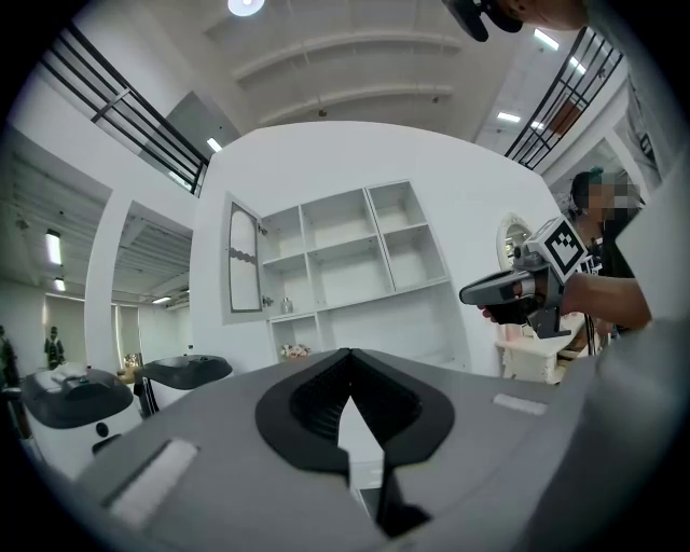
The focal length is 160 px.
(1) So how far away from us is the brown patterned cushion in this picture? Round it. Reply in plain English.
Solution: I don't see the brown patterned cushion anywhere in the frame.
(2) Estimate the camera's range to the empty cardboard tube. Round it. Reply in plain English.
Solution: I don't see the empty cardboard tube anywhere in the frame.
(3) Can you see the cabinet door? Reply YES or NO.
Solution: YES
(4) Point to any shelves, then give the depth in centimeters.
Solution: (356, 248), 95 centimeters
